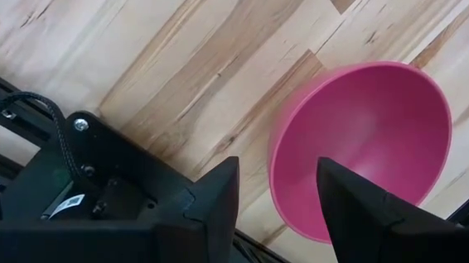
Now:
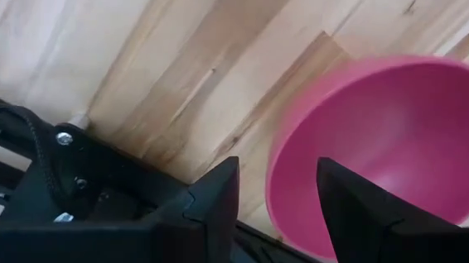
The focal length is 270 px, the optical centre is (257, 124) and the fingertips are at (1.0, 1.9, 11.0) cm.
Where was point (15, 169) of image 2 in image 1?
[13, 163]
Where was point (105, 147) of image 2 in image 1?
[118, 136]
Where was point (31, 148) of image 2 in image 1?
[40, 135]
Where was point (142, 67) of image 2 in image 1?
[157, 67]
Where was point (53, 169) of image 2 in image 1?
[69, 151]
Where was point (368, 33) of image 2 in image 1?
[342, 54]
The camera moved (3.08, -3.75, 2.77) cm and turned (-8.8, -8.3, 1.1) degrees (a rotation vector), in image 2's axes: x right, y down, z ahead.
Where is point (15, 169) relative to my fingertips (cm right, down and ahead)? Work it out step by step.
Same point in image 1: (13, 163)
Lens distortion: small
With the camera's turn undone = (13, 163) rotated by (8.8, 8.3, -1.1) degrees = (79, 123)
Shift in x = 79 - 15 = 64 px
Pixels from centre = 79 - 257 = -178 px
Depth = (focal length · move right - pixels from centre · move ahead) / shift = (270 · 3.08 - (-178) · 2.77) / 64 = (831.6 - (-493.06)) / 64 = 1324.66 / 64 = 20.7 cm
Right of the camera ≈ -18.9 cm
Down from the camera ≈ 3.5 cm
Offset = (right, down, depth) - fingertips = (-18.9, 3.5, 20.7) - (1.0, 1.9, 11.0) = (-19.9, 1.6, 9.7) cm
Between the fingers? no
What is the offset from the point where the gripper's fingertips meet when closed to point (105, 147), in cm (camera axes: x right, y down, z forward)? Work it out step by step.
Same point in image 1: (118, 136)
Lens distortion: small
With the camera's turn undone = (118, 136) rotated by (8.8, 8.3, -1.1) degrees = (164, 97)
Shift in x = 164 - 105 = 59 px
Pixels from centre = 164 - 257 = -93 px
Depth = (focal length · move right - pixels from centre · move ahead) / shift = (270 · 3.08 - (-93) · 2.77) / 59 = (831.6 - (-257.61)) / 59 = 1089.21 / 59 = 18.5 cm
Right of the camera ≈ -10.6 cm
Down from the camera ≈ 1.6 cm
Offset = (right, down, depth) - fingertips = (-10.6, 1.6, 18.5) - (1.0, 1.9, 11.0) = (-11.6, -0.3, 7.5) cm
Between the fingers? no
